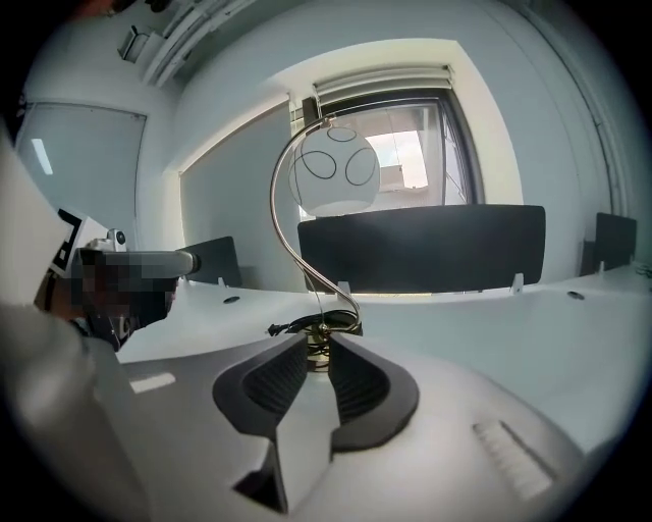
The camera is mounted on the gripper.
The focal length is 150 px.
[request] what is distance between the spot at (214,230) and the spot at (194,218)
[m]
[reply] 0.339
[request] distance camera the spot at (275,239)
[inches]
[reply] 29.7
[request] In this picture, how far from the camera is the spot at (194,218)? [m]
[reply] 1.011
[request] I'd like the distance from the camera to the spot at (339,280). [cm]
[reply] 46.7
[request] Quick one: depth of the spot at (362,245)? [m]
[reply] 0.414
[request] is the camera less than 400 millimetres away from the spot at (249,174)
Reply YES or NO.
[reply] NO
